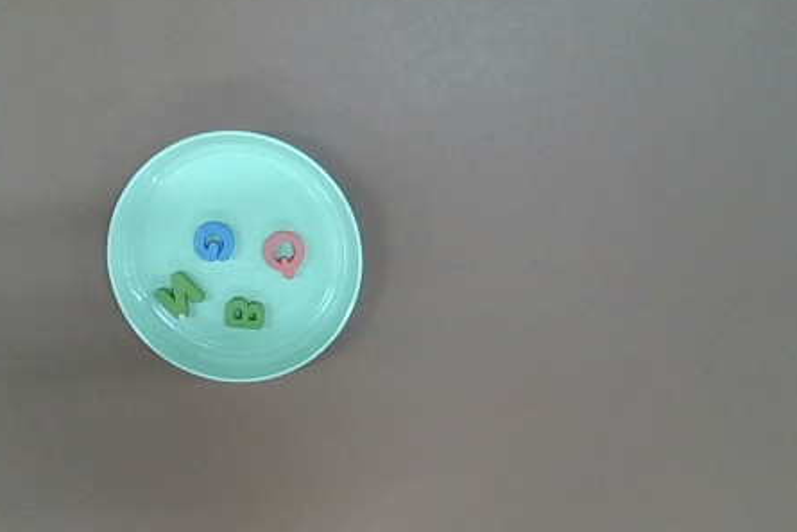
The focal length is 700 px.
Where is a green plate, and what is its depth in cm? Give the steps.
Location: (244, 301)
Endpoints: (108, 256), (360, 256)
Apparent size = 360 - 108 = 252 px
Actual size ≈ 19.7 cm
Depth = focal length · actual size / apparent size = 700 · 19.7 / 252 = 54.7 cm
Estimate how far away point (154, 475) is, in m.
0.626
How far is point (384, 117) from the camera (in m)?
0.529
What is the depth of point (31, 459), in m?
0.621
